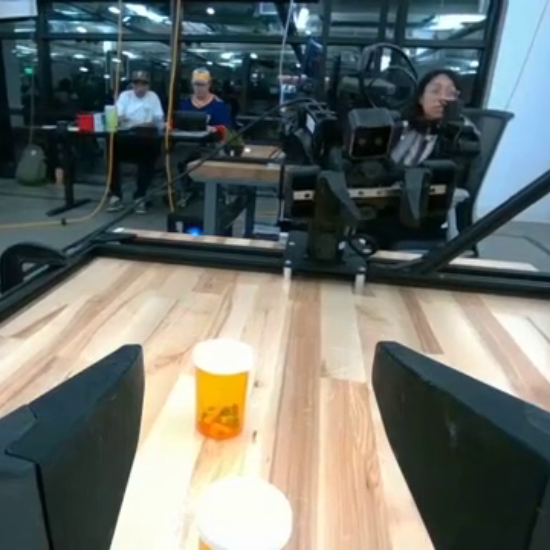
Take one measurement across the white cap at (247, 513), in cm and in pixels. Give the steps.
Physical span ≈ 4.4 cm
Opposite edges: (196, 513), (291, 513)
Span in pixels = 291 - 196 = 95 px
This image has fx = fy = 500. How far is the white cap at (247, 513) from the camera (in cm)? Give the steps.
Depth = focal length × physical span / span in pixels = 500 × 4.4 / 95 = 23.2 cm
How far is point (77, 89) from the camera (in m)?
4.169
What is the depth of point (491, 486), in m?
0.067
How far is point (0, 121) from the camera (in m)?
4.275
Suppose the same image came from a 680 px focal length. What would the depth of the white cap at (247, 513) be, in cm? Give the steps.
Depth = focal length × physical span / span in pixels = 680 × 4.4 / 95 = 31.5 cm
